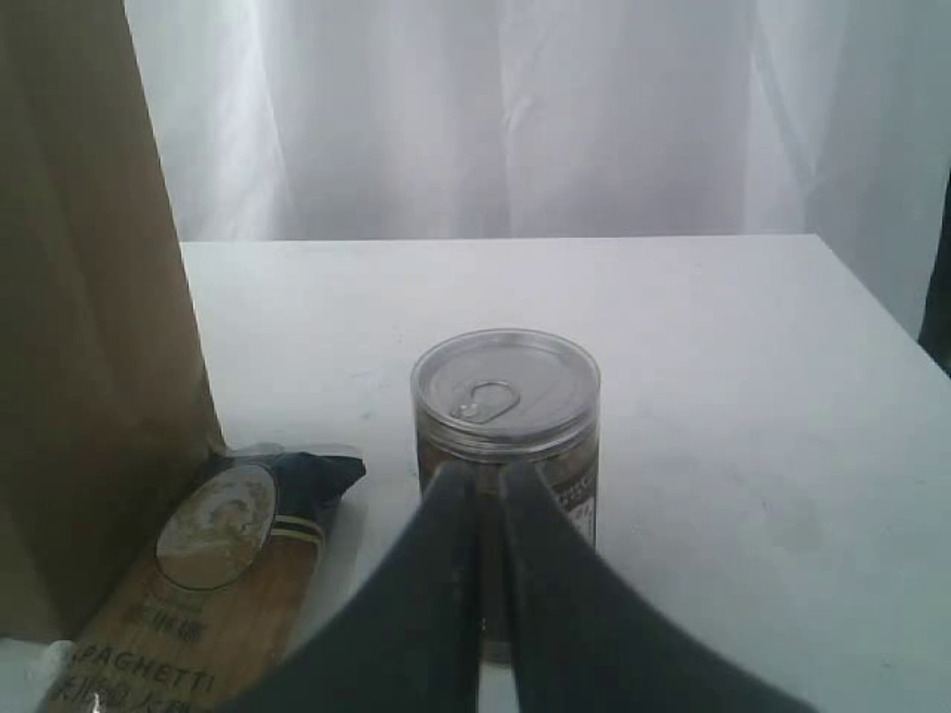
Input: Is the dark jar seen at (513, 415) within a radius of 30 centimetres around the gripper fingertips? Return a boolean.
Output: true
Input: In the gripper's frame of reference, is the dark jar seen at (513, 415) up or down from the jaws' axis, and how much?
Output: 5.4 centimetres down
